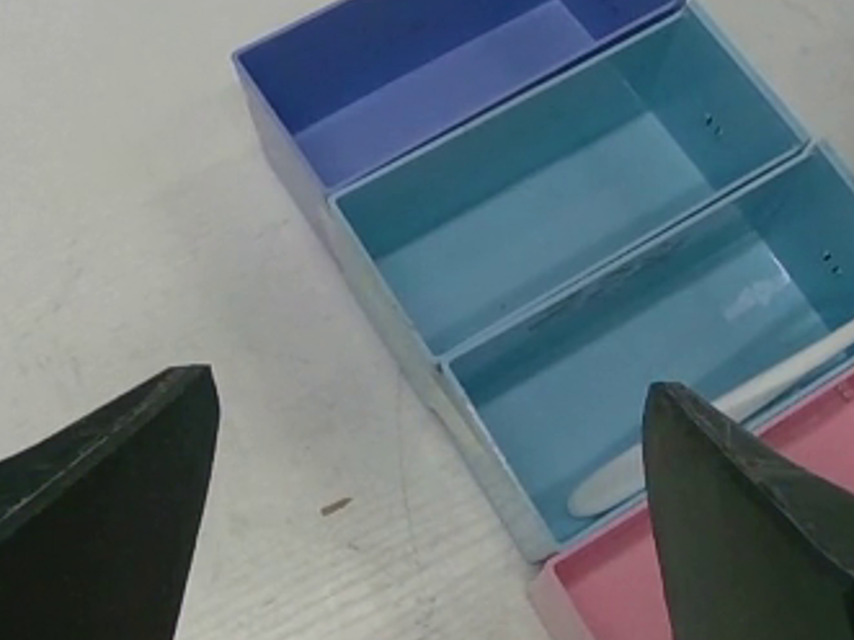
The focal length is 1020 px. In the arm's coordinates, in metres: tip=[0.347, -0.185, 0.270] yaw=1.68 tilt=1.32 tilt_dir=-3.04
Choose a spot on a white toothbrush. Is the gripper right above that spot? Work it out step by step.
White toothbrush: pixel (615, 478)
Where the gripper would land: (422, 612)
Offset right in the picture ≈ 0.073 m
Offset up in the picture ≈ 0.048 m
Picture right, in the arm's axes = (cos(yaw), sin(yaw)) = (cos(1.68), sin(1.68)) = (-0.109, 0.994)
Picture up, in the arm's axes = (-sin(yaw), cos(yaw)) = (-0.994, -0.109)
Move = offset right × picture right + offset up × picture up = 0.073 × (-0.109, 0.994) + 0.048 × (-0.994, -0.109) = (-0.056, 0.067) m
New position = tip + move = (0.347, -0.185) + (-0.056, 0.067) = (0.291, -0.118) m
Length of the move = √((-0.056)² + 0.067²) = 0.087 m
Lined up (within 0.02 m)? 0.087 ≥ 0.02, so no
